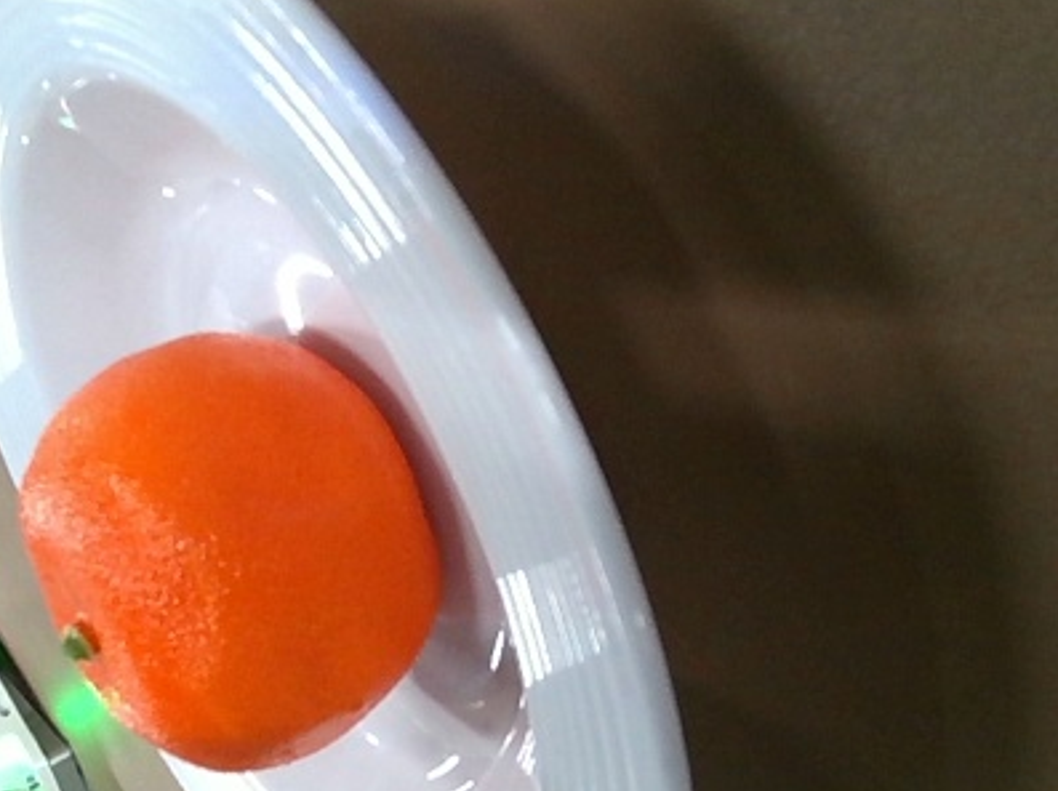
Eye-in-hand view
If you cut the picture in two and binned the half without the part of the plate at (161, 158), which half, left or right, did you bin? right
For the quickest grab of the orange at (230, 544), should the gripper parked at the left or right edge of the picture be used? left
